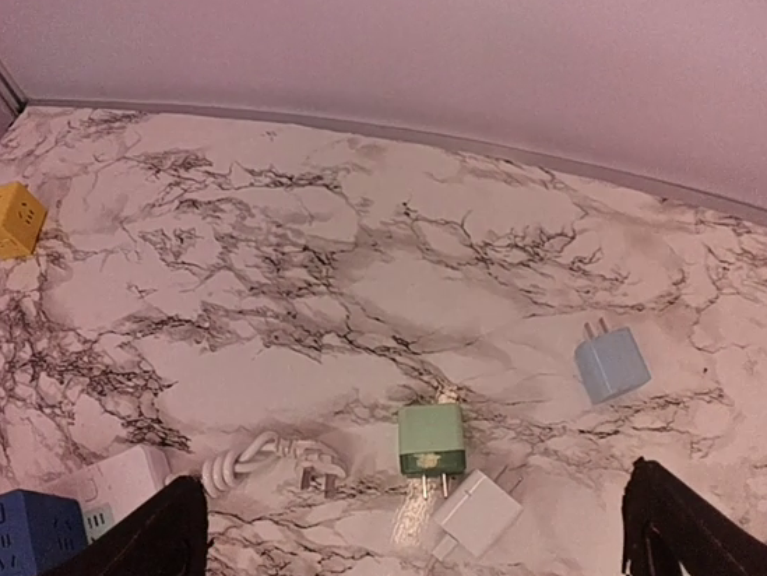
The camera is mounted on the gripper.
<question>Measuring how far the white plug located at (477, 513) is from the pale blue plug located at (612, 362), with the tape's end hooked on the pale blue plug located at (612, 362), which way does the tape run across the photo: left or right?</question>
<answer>Left</answer>
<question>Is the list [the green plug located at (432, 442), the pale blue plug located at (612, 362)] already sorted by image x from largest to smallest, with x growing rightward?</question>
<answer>No</answer>
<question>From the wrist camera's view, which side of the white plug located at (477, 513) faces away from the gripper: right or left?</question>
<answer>Right</answer>
